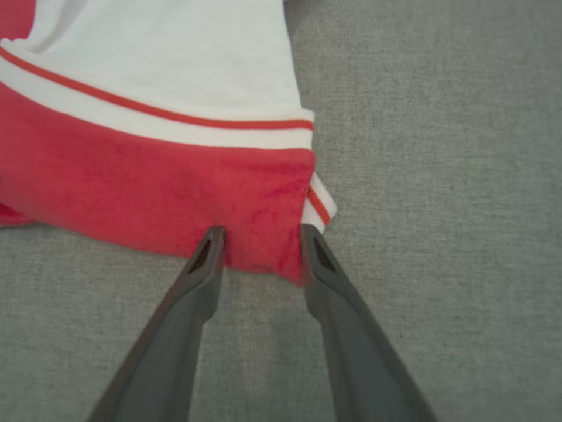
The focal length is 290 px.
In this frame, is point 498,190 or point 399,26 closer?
point 498,190

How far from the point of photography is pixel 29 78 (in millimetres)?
116

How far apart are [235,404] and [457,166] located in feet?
0.424

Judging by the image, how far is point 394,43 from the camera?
14.3cm

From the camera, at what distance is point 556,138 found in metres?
0.132

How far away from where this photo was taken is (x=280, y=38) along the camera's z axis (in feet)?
0.409

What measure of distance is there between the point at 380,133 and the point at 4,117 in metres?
0.166

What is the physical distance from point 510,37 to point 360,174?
0.107 m

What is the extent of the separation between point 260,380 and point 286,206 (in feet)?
0.217

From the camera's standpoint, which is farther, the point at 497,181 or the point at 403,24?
the point at 403,24

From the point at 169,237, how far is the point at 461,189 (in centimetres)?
12.1

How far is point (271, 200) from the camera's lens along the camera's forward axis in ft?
0.373

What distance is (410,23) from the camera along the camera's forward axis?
0.147 meters

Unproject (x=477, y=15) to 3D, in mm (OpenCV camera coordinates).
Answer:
(98, -98, 149)

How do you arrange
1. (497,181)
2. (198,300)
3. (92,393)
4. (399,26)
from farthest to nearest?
(399,26) > (497,181) > (92,393) > (198,300)

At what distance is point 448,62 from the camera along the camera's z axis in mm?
140

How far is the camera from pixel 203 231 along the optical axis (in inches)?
4.52

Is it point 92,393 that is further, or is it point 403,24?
point 403,24

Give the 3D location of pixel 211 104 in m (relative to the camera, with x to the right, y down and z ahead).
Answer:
(-0.030, -0.046, 0.121)

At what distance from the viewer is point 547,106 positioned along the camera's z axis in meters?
0.136

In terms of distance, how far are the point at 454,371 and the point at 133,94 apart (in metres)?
0.168

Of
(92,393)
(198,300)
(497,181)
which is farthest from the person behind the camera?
(497,181)

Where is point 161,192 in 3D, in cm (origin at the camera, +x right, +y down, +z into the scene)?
(-4.9, -0.8, 11.4)
